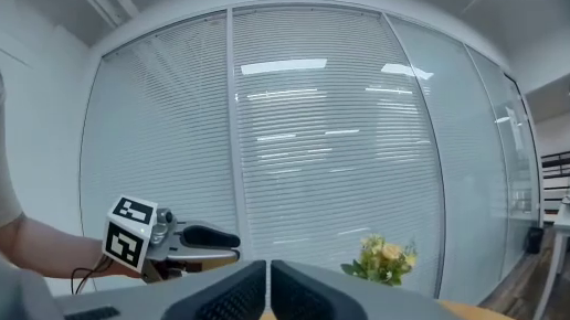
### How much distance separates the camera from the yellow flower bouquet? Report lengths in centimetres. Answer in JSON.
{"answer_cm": 30.8}

